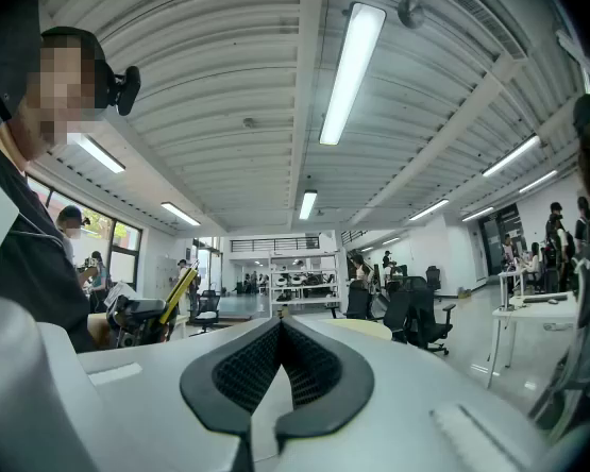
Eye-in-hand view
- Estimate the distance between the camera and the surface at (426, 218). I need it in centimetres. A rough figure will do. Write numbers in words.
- Four hundred sixty-two centimetres
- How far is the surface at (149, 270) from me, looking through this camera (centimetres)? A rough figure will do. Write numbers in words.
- Three hundred ten centimetres
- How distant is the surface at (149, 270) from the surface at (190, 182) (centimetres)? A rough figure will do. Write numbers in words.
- Two hundred seventy-three centimetres
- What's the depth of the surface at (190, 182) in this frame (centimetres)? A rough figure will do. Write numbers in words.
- Two hundred thirty-three centimetres
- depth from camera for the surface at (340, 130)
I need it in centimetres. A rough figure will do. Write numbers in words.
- One hundred twenty-nine centimetres
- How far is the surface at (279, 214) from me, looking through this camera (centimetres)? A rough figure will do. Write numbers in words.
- Four hundred ten centimetres
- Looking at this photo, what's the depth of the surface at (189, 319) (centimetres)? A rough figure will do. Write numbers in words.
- Two hundred fifty-one centimetres
